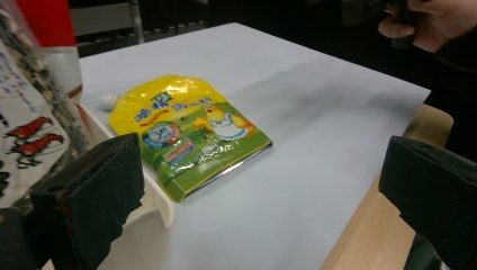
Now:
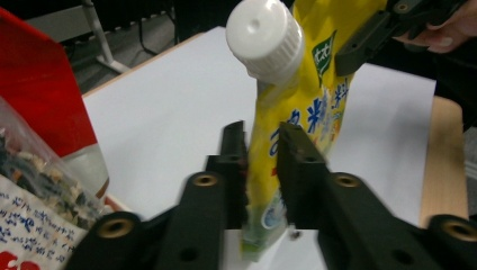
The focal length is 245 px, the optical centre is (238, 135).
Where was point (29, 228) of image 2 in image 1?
out of view
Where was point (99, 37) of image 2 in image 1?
[137, 31]
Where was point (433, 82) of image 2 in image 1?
[428, 90]
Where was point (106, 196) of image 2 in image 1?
[79, 104]
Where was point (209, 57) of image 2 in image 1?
[217, 42]
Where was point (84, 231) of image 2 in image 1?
[38, 92]
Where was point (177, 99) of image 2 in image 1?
[175, 66]
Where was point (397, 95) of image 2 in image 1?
[385, 94]
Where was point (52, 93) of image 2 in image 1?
out of view
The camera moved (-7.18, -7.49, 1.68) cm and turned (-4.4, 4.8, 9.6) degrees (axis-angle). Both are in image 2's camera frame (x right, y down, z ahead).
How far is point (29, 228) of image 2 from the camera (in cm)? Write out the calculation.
Same point in image 1: out of view, so can't triangulate
Depth by eye ≈ 11.3 cm
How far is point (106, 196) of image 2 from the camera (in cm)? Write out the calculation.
Same point in image 1: (79, 104)
Lens distortion: small
With the camera's turn undone = (79, 104) rotated by (4.4, -4.8, -9.6) degrees = (42, 113)
Disparity in y = 113 - 196 = -83 px
Pixels from centre = 113 - 135 = -22 px
Depth = (focal length × move down - pixels from centre × move ahead) / disparity = (245 × (-7.49) - (-22) × 1.68) / (-83) = (-1835.05 - (-36.96)) / (-83) = -1798.09 / (-83) = 21.7 cm
